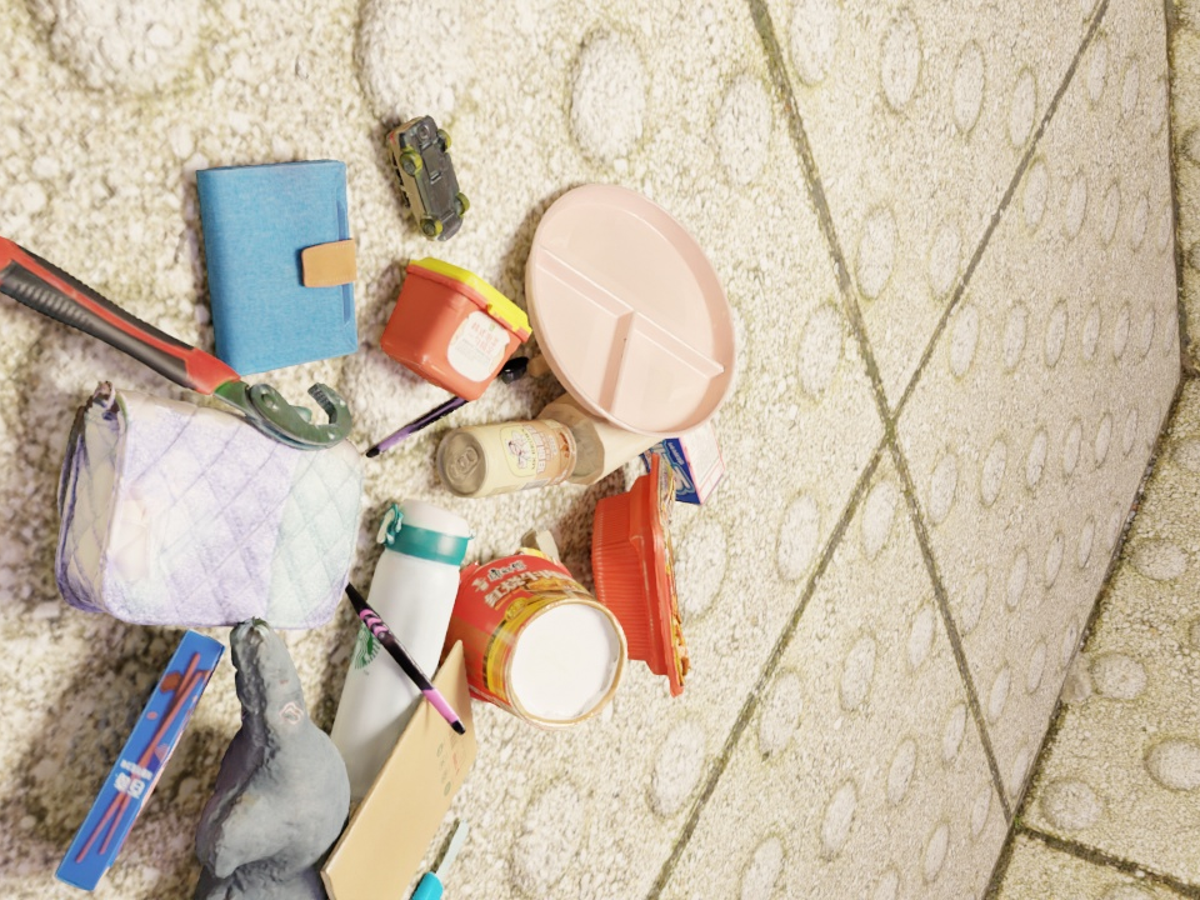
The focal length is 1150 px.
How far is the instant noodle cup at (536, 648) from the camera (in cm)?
93.2
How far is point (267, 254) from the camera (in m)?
0.727
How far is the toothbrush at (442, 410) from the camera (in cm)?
90.9
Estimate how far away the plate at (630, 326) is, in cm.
98.2
